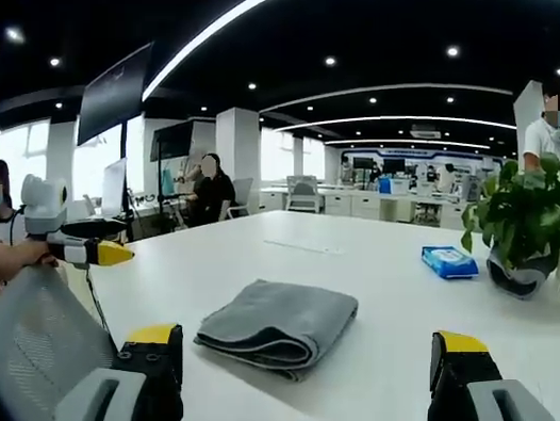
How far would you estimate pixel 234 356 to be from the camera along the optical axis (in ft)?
0.728

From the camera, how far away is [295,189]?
10.643 ft

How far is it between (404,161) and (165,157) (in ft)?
18.156

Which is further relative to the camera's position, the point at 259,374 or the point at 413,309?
the point at 413,309

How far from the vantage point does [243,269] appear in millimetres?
546

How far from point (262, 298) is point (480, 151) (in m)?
7.059

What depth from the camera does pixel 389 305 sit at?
34.1 centimetres

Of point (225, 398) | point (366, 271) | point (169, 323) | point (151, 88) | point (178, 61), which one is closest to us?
point (225, 398)

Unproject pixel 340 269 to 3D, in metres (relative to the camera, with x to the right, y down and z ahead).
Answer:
(0.147, 0.145, 0.527)

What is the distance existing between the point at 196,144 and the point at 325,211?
336.3cm

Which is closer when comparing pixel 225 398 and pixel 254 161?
pixel 225 398

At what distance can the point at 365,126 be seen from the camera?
18.163 ft

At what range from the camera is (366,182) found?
18.757ft

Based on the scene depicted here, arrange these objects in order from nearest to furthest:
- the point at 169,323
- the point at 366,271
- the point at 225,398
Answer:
1. the point at 225,398
2. the point at 169,323
3. the point at 366,271

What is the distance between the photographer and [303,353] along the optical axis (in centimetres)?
18.6

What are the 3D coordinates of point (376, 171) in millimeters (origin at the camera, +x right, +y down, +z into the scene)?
(2557, -1090, 5581)

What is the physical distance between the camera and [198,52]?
2518 mm

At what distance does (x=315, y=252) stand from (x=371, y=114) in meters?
5.443

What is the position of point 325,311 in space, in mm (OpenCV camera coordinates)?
(55, 126, 257)

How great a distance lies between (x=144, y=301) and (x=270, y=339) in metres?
0.307

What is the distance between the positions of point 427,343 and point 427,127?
655.5 cm

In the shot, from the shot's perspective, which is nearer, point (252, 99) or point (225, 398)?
point (225, 398)

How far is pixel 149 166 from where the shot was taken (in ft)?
12.658
